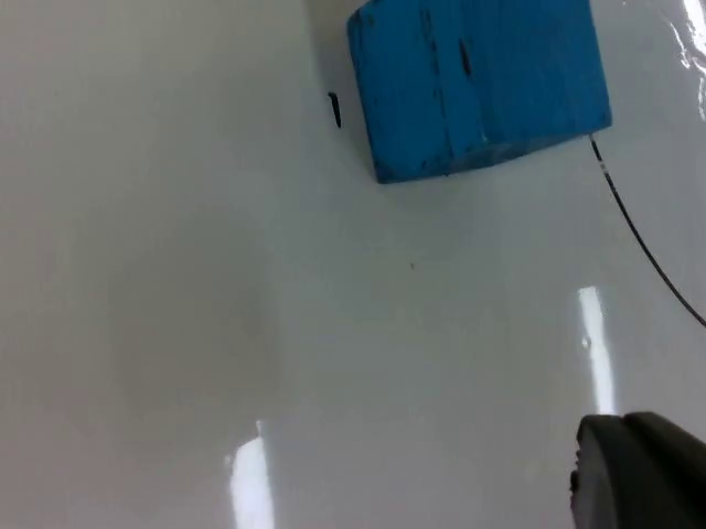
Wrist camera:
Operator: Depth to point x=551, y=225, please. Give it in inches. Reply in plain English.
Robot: From where the picture was taken, point x=551, y=225 is about 9.9in away.
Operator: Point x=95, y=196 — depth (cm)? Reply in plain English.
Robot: The distance from the camera to point x=95, y=196 is 17.2cm.
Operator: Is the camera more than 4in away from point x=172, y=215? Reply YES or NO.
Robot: YES
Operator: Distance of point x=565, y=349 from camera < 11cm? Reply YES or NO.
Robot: NO
